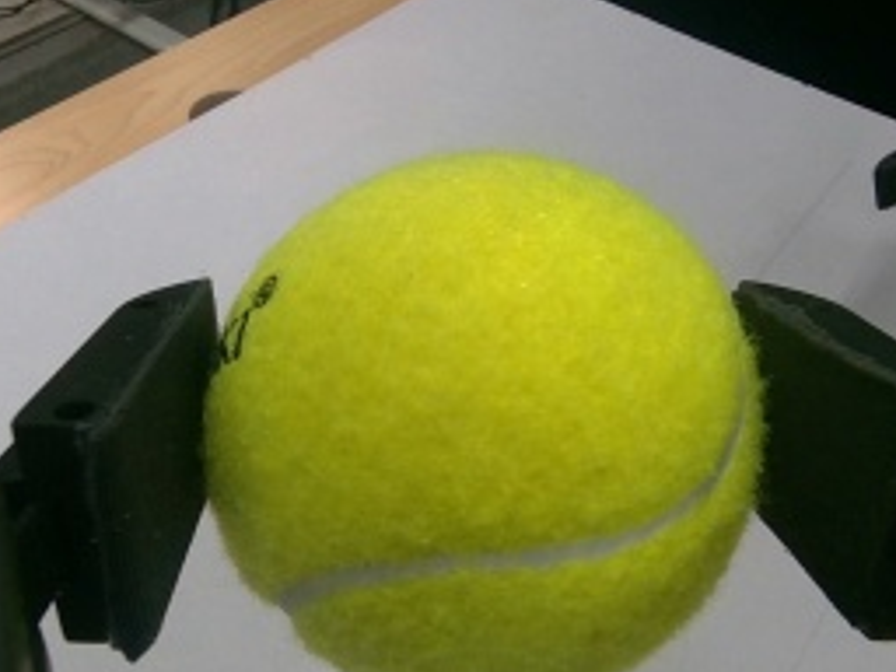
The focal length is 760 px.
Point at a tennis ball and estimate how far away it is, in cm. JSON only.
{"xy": [477, 428], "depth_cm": 7.9}
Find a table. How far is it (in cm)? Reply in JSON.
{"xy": [733, 85], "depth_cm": 48.4}
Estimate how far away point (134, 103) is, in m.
0.48
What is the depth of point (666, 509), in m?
0.08
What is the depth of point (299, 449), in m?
0.09
